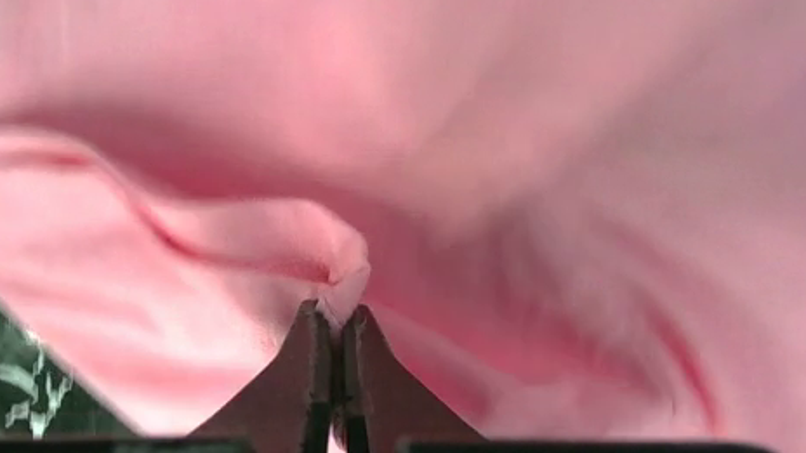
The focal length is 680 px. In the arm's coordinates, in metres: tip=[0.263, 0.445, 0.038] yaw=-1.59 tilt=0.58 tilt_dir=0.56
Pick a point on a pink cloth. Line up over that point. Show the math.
Pink cloth: at (391, 30)
Where the gripper would land: (363, 280)
Offset right in the image ≈ 0.005 m
Offset up in the image ≈ 0.058 m
Image right, in the arm's axes = (cos(yaw), sin(yaw)) = (cos(-1.59), sin(-1.59)) = (-0.019, -1.000)
Image up, in the arm's axes = (-sin(yaw), cos(yaw)) = (1.000, -0.019)
Move = offset right × image right + offset up × image up = 0.005 × (-0.019, -1.000) + 0.058 × (1.000, -0.019) = (0.058, -0.006) m
New position = tip + move = (0.263, 0.445) + (0.058, -0.006) = (0.321, 0.439) m
Distance to move = √(0.058² + (-0.006)²) = 0.058 m
Lined up to begin with (within 0.02 m)? 0.058 ≥ 0.02, so no
